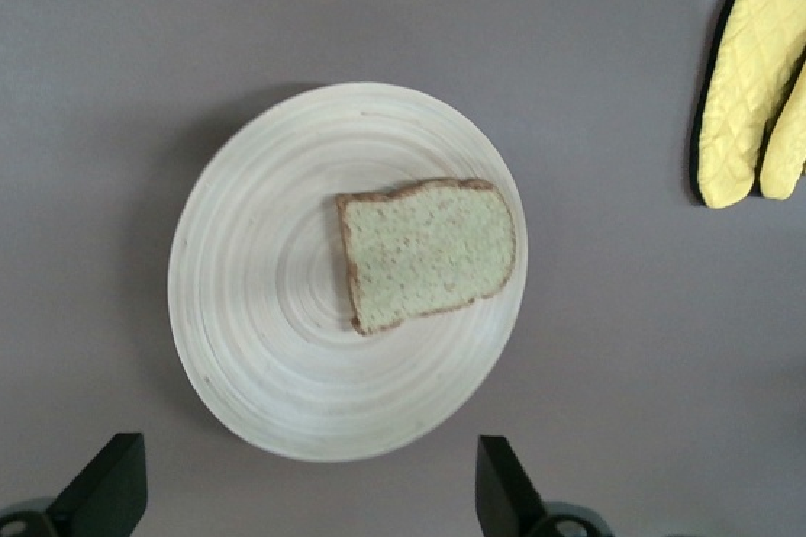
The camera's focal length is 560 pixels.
Input: What would you say the width of the slice is?
Output: 143 millimeters.
Input: Compute the norm of the vector from the plate near 276,359 to the slice near 431,246.
Output: 155 millimeters.
